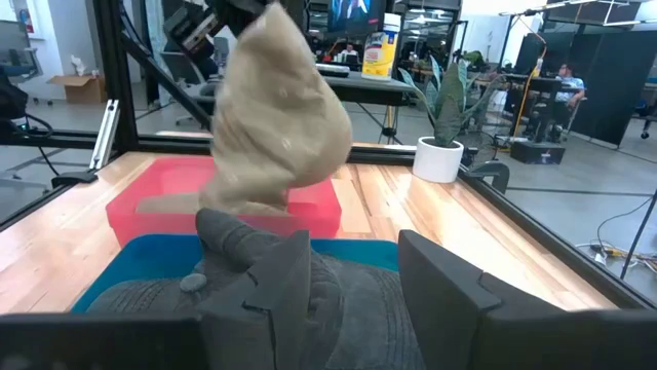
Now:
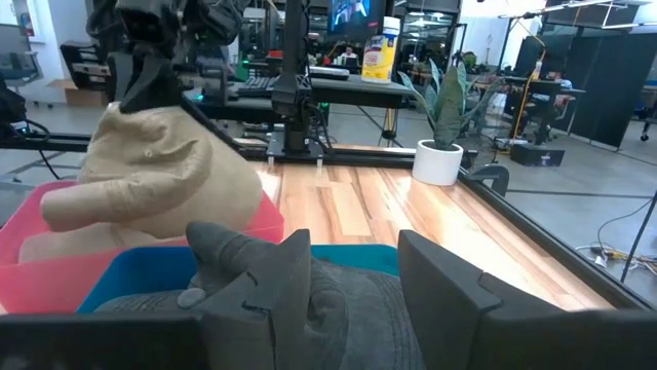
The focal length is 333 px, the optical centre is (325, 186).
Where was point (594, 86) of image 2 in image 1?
[595, 84]
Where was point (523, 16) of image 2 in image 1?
[524, 14]
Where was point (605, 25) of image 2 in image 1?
[606, 22]
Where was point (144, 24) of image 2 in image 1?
moved
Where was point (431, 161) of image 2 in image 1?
[432, 158]
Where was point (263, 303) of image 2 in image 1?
on the gripper
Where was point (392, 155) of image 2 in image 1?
[392, 152]
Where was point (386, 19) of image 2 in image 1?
[387, 15]
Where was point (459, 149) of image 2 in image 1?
[459, 146]
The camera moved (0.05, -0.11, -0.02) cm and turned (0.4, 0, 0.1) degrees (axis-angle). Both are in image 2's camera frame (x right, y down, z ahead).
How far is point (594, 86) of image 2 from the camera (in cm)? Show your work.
Same point in image 1: (595, 84)
Lens distortion: small
With the camera's turn undone = (595, 84) rotated by (-0.4, 0, -0.1) degrees = (594, 86)
Shift in x = 594 - 594 = 0 px, too small to triangulate
Depth by eye: about 351.4 cm
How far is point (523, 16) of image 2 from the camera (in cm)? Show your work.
Same point in image 1: (524, 14)
Lens distortion: small
With the camera's turn undone = (524, 14) rotated by (-0.4, 0, -0.1) degrees = (523, 17)
Shift in y = 17 - 16 = 1 px, too small to triangulate
Depth by eye: about 354.9 cm
